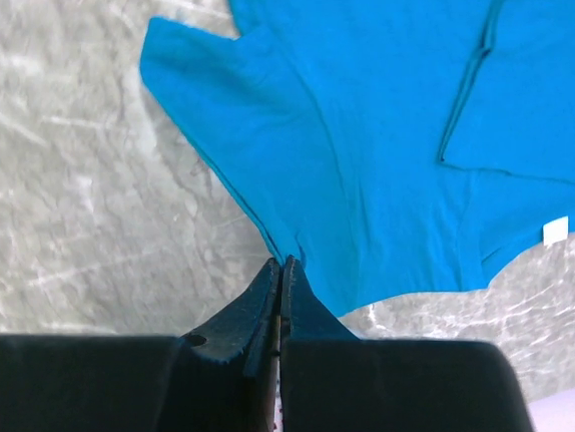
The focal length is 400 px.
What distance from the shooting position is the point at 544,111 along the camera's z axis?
11.66 inches

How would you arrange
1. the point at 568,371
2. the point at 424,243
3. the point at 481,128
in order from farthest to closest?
the point at 568,371
the point at 424,243
the point at 481,128

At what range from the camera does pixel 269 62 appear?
0.232m

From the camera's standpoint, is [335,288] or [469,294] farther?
[469,294]

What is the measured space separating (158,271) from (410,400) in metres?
0.262

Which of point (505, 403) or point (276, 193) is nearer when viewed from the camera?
point (505, 403)

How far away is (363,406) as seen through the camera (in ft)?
0.099

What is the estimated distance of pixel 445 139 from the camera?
285 mm

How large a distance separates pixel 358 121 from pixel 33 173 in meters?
0.199

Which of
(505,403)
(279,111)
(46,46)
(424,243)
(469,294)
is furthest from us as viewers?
(469,294)

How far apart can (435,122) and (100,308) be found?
0.267 m

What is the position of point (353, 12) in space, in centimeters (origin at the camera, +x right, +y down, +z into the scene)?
(3.9, -12.1, 23.3)

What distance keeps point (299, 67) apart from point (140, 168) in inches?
4.47

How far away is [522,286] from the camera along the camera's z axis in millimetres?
382

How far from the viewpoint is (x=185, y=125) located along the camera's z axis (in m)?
0.231

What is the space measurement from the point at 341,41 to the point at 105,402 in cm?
24.4

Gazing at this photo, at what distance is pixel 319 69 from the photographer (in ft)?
0.792

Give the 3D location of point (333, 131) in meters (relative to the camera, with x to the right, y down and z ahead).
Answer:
(0.030, -0.056, 0.261)

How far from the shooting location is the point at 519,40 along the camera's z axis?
0.266 m

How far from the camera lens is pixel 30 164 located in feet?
0.735

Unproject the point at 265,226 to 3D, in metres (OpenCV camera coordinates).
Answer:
(-0.015, 0.007, 0.275)

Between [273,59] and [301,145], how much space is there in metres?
0.056

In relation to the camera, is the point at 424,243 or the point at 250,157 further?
the point at 424,243
